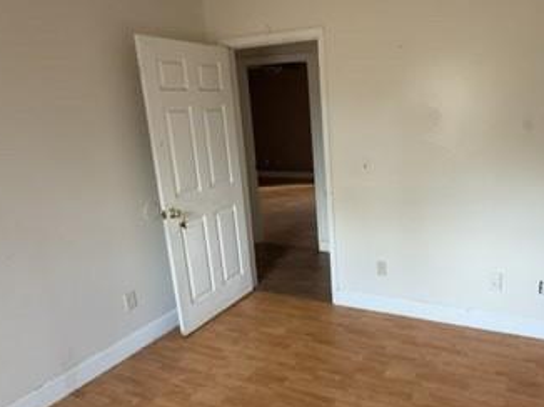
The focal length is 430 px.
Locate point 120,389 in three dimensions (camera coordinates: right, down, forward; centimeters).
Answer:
(-81, 104, 255)

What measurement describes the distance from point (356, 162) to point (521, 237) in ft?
3.92

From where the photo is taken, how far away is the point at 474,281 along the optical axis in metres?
2.63

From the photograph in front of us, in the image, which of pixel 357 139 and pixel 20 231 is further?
pixel 357 139

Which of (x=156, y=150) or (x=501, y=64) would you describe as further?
(x=156, y=150)

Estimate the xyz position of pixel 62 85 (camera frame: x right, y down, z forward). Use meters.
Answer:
(-1.07, -0.62, 2.52)

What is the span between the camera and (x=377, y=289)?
3.07 metres

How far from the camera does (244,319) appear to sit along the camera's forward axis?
3209 millimetres

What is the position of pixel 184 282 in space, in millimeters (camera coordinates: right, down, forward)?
(-552, 537, 3010)

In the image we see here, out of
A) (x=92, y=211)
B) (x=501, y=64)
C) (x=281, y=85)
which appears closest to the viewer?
(x=501, y=64)

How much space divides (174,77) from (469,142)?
190 cm

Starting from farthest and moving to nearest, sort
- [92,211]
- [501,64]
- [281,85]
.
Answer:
[281,85], [92,211], [501,64]

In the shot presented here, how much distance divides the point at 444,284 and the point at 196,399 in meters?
1.70

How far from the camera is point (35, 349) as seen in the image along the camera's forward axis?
2.46 metres

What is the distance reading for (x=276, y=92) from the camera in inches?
373

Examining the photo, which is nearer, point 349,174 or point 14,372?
point 14,372

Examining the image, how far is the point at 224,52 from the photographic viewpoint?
326cm

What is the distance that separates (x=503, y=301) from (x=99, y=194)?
2.58m

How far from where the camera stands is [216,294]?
10.8ft

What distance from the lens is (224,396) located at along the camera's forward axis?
7.71ft

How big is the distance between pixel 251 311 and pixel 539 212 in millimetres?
2160

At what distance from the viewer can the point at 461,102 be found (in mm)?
2446

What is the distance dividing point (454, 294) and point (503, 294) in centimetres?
32
